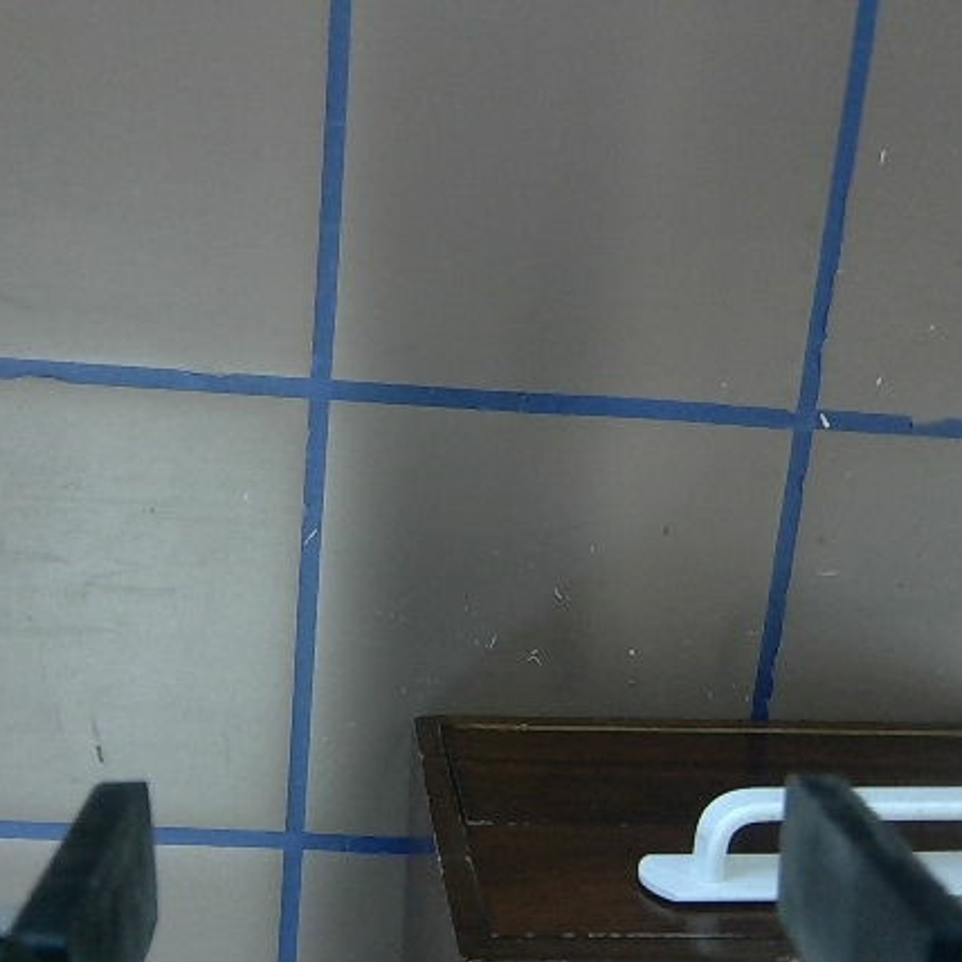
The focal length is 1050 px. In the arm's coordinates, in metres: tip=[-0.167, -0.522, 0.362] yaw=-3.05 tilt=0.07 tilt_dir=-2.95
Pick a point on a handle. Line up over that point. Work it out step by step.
Handle: at (711, 875)
Spot straight below the gripper: (382, 469)
Error right in the picture ≈ 0.111 m
Error up in the picture ≈ -0.129 m
Picture right, in the arm's axes = (cos(yaw), sin(yaw)) = (cos(-3.05), sin(-3.05)) = (-0.996, -0.091)
Picture up, in the arm's axes = (-sin(yaw), cos(yaw)) = (0.091, -0.996)
Move = error right × picture right + error up × picture up = 0.111 × (-0.996, -0.091) + (-0.129) × (0.091, -0.996) = (-0.122, 0.118) m
Goal = tip + move = (-0.167, -0.522) + (-0.122, 0.118) = (-0.289, -0.404) m
Length of the move = √((-0.122)² + 0.118²) = 0.170 m
Lined up before the move (within 0.02 m)? 0.170 ≥ 0.02, so no
